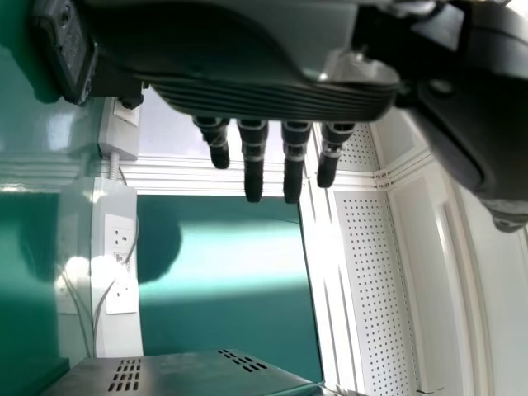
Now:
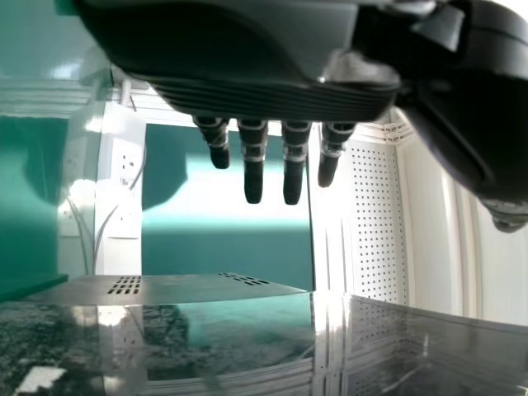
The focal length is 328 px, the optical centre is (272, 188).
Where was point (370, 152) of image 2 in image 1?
[363, 201]
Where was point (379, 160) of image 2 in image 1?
[372, 208]
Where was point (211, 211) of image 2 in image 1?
[208, 278]
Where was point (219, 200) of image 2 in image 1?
[216, 266]
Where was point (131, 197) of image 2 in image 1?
[126, 272]
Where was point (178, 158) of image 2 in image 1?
[172, 228]
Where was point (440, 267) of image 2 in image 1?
[444, 308]
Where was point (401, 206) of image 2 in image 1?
[398, 251]
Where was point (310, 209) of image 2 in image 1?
[308, 266]
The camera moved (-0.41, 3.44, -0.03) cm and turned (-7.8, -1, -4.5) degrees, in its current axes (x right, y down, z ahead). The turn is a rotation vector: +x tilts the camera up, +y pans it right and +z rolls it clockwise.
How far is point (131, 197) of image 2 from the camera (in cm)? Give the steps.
Match in image 1: (126, 272)
Lens distortion: too large to triangulate
Depth by eye ≈ 50.0 cm
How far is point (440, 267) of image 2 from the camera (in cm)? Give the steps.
Match in image 1: (444, 308)
Lens distortion: too large to triangulate
Depth by eye ≈ 72.4 cm
